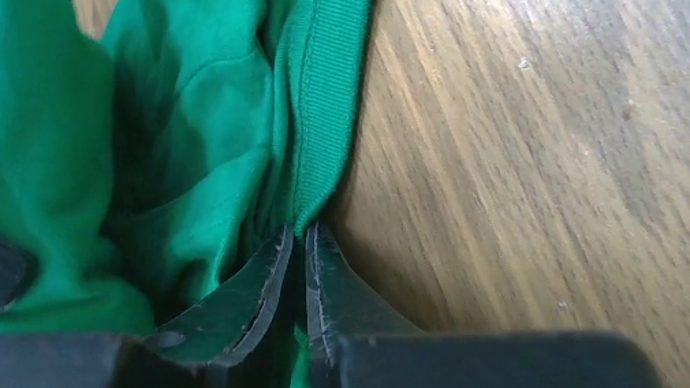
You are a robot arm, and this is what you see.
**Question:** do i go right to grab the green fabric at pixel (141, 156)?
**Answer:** no

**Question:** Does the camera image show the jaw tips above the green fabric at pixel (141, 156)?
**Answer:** no

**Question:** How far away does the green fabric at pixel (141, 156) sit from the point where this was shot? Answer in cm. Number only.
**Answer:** 20

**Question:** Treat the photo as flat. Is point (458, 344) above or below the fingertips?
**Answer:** below

